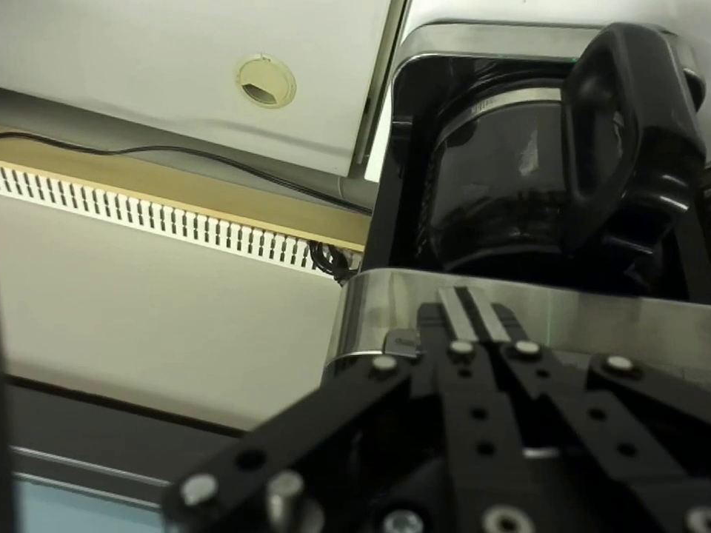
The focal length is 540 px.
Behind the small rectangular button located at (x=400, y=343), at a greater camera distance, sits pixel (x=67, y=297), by 36.6 centimetres.
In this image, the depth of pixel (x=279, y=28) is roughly 56.1 centimetres.
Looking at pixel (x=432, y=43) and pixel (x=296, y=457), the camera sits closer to pixel (x=296, y=457).
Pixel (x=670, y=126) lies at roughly 23.2 centimetres from the camera.
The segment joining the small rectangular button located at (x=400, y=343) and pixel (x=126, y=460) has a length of 36.9 centimetres.
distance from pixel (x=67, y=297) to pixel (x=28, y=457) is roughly 17.1 centimetres
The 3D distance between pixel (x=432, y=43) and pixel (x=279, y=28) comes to 25.0 centimetres.
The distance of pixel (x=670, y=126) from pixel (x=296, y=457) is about 22.2 centimetres.
